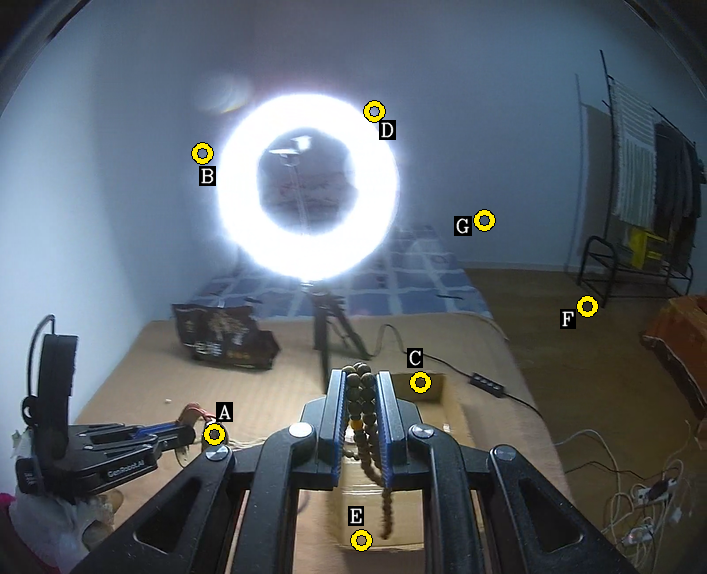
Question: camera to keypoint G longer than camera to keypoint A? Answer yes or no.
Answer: yes

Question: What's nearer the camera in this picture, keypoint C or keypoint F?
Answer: keypoint C

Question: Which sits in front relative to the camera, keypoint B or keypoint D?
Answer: keypoint B

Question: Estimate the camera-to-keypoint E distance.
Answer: 0.233 m

